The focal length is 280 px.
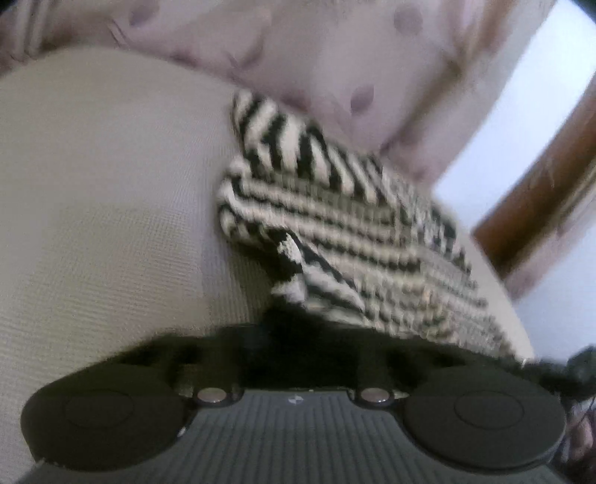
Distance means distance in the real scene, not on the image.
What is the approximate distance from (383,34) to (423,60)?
0.407 feet

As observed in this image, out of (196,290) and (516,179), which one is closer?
(196,290)

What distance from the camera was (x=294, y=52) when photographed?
1.422ft

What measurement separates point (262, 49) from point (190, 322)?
495 mm

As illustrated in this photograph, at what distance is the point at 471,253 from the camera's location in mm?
608

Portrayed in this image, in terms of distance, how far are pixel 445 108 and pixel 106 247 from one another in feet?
2.370

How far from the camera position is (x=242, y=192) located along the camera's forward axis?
22.7cm

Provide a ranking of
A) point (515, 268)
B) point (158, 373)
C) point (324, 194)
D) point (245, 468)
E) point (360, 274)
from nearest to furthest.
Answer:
point (245, 468) → point (158, 373) → point (360, 274) → point (324, 194) → point (515, 268)

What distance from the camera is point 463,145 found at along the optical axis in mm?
684

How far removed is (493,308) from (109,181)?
2.061ft

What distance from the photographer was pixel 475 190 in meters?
0.849

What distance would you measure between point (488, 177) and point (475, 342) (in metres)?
0.795

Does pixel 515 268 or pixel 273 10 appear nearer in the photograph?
pixel 273 10

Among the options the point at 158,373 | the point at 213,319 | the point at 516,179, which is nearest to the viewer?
the point at 158,373

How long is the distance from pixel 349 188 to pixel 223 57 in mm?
378

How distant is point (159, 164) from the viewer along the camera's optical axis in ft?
0.699

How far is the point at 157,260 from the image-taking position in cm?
15.5

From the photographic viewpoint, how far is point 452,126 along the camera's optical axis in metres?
0.623

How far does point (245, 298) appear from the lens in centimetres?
17.0

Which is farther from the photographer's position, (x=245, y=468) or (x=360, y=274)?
(x=360, y=274)

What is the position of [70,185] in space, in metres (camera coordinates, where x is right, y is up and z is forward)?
(-0.159, 0.045, 0.148)

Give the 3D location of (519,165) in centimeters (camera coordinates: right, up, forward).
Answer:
(88.9, 32.2, 78.2)

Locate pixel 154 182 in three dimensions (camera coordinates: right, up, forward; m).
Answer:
(-0.109, 0.051, 0.196)
